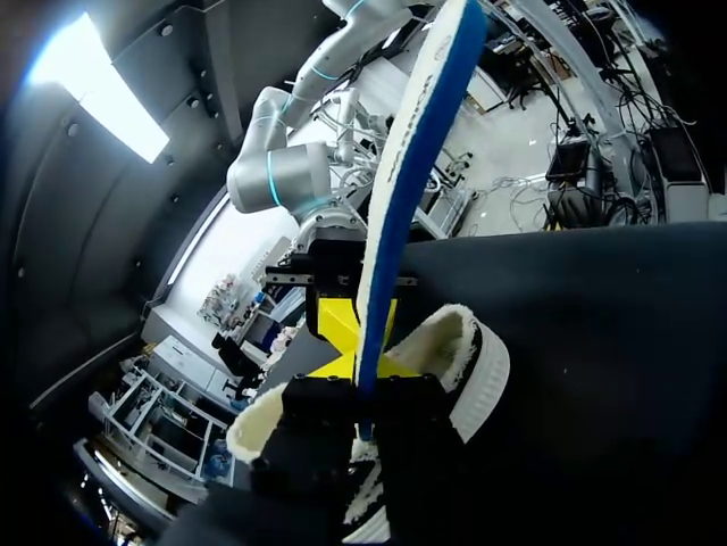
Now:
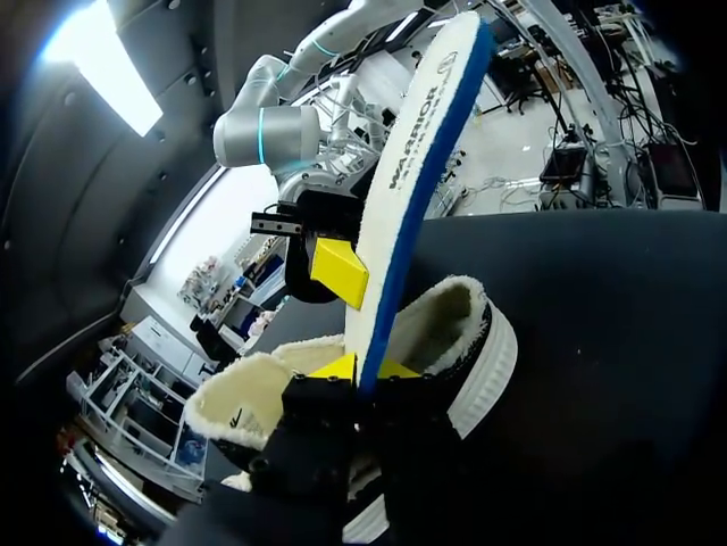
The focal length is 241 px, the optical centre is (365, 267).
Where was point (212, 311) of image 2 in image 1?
[233, 327]
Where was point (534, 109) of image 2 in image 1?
[535, 103]
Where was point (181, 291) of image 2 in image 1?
[201, 310]
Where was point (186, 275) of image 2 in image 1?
[205, 294]
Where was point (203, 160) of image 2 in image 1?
[215, 179]
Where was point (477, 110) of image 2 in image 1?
[480, 109]
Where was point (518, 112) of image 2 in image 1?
[520, 107]
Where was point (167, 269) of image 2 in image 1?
[186, 288]
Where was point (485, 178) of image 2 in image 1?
[494, 178]
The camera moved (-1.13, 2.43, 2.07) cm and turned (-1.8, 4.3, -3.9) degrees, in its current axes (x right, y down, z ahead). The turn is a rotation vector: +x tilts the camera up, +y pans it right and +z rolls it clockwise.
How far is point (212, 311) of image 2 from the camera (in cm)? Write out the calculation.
Match in image 1: (233, 327)
Lens distortion: too large to triangulate
Estimated depth ≈ 394.7 cm
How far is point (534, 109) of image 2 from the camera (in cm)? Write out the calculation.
Match in image 1: (535, 103)
Lens distortion: too large to triangulate
Estimated depth ≈ 190.9 cm
